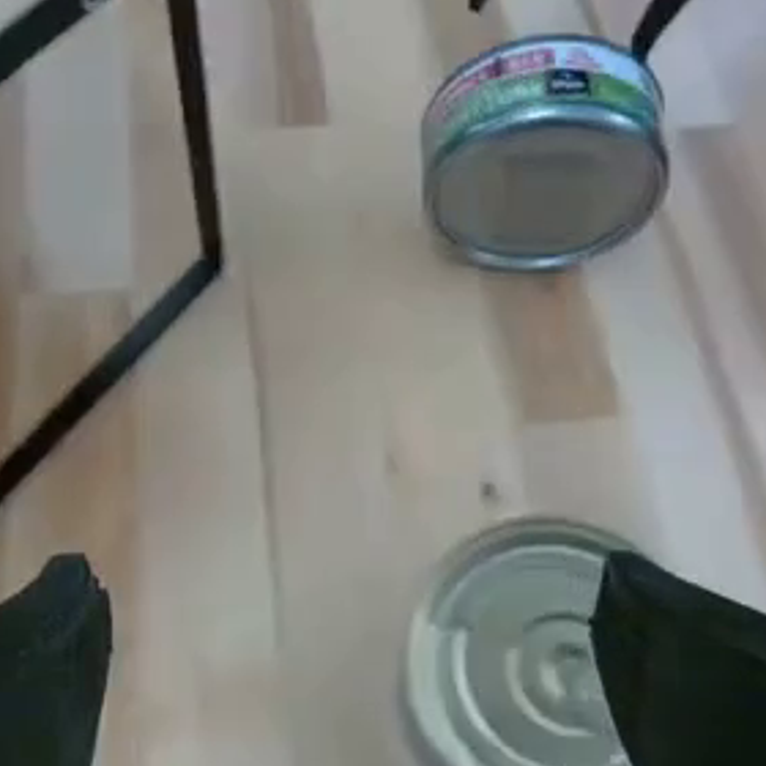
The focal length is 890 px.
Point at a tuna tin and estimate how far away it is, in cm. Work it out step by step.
Location: (543, 116)
Edge pixels: (425, 159), (663, 147)
Size in pixels = √((663 - 425)² + (159 - 147)²) = 238 px
True size ≈ 7.6 cm
Distance from the camera = focal length · true size / size in pixels = 890 · 7.6 / 238 = 28.4 cm
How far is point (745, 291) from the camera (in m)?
0.344
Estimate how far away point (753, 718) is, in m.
0.076
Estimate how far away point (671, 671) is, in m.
0.088
